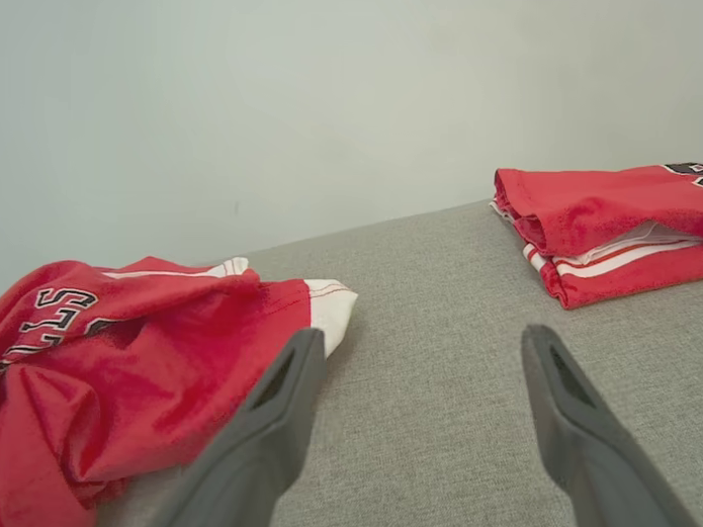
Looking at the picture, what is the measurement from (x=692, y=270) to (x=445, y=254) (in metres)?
0.17

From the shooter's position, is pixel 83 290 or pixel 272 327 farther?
pixel 272 327

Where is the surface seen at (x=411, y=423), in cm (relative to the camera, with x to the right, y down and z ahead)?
(2.8, 7.6, 23.1)

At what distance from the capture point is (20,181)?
0.65 m

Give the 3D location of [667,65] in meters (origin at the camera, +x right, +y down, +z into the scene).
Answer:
(0.389, -0.249, 0.567)

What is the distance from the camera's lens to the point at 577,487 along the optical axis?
73mm

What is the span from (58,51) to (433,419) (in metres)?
0.58

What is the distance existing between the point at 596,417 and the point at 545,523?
12.5cm

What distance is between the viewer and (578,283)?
274 mm

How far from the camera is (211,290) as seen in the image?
273 mm

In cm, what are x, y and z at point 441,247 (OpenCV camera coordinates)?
(7.0, -1.3, 38.4)

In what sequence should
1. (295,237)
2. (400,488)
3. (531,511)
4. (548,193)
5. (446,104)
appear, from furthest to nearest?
(295,237) > (446,104) > (548,193) > (400,488) > (531,511)

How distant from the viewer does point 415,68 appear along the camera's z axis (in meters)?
0.58

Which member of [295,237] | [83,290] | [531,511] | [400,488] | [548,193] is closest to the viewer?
[531,511]

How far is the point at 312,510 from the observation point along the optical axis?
0.21 metres

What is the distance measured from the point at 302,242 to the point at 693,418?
0.35 metres

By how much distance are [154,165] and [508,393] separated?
540mm

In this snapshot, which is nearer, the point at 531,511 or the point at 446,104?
the point at 531,511

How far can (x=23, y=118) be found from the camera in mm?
618

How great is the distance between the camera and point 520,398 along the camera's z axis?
0.23 meters

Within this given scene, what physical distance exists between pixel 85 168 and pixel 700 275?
647mm

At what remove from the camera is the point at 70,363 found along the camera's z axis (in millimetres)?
234

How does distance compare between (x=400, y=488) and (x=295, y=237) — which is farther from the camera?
(x=295, y=237)
